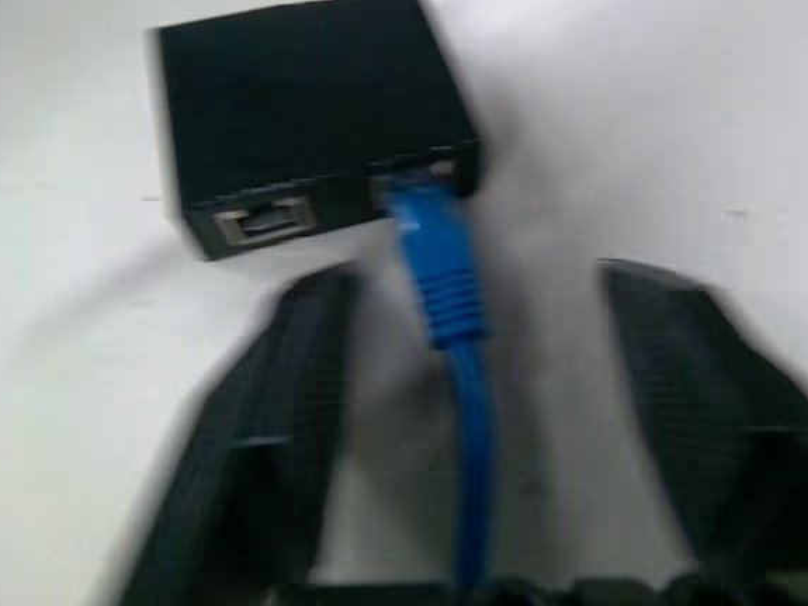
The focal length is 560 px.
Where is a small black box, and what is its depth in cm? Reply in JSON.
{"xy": [298, 103], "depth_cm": 10.0}
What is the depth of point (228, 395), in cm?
6.8
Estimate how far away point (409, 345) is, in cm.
10.1
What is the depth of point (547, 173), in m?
0.116
